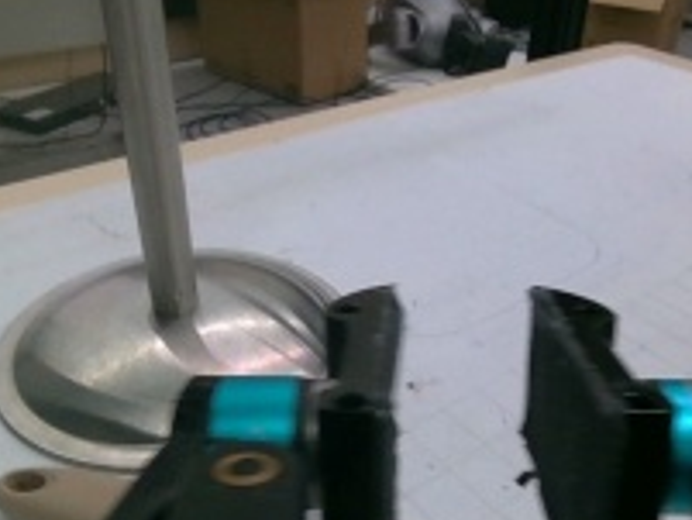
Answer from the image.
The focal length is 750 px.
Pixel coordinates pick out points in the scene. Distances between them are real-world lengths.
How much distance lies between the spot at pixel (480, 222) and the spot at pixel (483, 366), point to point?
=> 5 inches.
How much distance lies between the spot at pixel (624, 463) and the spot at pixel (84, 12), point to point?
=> 81 inches.
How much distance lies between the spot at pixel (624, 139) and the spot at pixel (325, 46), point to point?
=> 77 inches.
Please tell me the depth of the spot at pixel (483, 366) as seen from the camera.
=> 12 inches.
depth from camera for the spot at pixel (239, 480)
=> 3 inches.
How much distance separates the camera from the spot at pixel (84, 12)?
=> 75 inches.
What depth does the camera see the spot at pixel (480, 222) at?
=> 16 inches.
